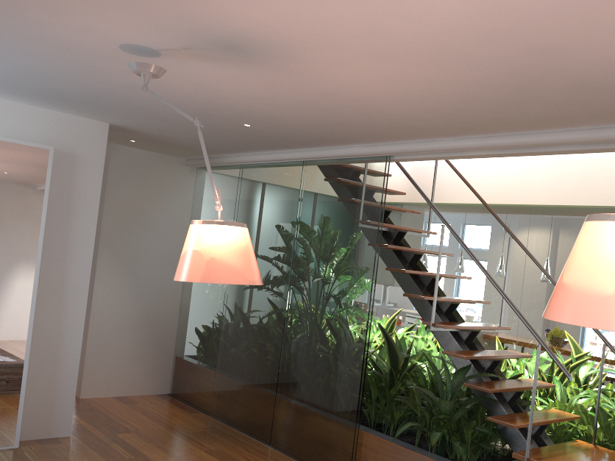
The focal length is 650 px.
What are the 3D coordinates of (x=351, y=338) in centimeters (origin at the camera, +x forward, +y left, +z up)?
(456, -31, -76)

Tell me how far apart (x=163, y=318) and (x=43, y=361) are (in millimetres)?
1800

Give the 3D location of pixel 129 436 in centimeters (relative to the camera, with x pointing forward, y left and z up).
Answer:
(502, 136, -158)

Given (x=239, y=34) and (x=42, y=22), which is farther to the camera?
(x=42, y=22)

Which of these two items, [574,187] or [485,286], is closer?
[574,187]

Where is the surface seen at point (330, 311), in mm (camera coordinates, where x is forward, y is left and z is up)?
(4753, -170, -592)

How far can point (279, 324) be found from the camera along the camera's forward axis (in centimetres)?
521

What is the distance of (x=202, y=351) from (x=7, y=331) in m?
2.02

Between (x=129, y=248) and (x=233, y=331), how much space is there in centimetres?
135

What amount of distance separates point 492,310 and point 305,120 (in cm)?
355

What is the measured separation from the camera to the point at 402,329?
270 inches

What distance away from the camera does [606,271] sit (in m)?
1.29

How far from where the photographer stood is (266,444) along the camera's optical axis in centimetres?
516

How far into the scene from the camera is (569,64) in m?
2.37

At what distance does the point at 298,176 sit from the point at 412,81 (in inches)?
96.7

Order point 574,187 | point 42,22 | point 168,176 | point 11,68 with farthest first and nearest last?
point 168,176, point 574,187, point 11,68, point 42,22

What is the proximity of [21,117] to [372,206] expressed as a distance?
2493mm

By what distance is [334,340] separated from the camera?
15.4 feet

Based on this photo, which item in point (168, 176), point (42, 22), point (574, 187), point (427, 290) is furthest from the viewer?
point (168, 176)

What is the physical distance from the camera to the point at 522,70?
2.51 meters

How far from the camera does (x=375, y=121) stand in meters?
3.75

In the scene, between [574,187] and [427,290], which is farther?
[574,187]

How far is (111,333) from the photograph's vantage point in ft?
20.1
